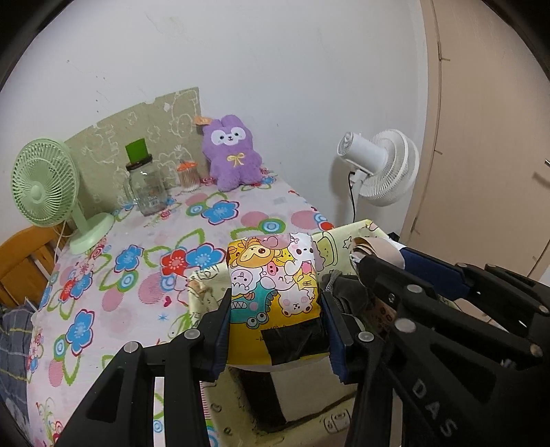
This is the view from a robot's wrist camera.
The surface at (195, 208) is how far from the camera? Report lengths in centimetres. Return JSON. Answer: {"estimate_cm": 46.0}
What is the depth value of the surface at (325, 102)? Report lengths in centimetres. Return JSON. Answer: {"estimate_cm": 61.0}
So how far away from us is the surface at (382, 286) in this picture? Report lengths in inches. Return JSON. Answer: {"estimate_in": 3.7}
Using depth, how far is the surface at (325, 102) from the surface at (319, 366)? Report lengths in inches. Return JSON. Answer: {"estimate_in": 29.7}
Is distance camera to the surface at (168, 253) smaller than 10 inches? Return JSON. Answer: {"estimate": false}
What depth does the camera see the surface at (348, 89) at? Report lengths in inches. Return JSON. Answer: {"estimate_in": 23.6}
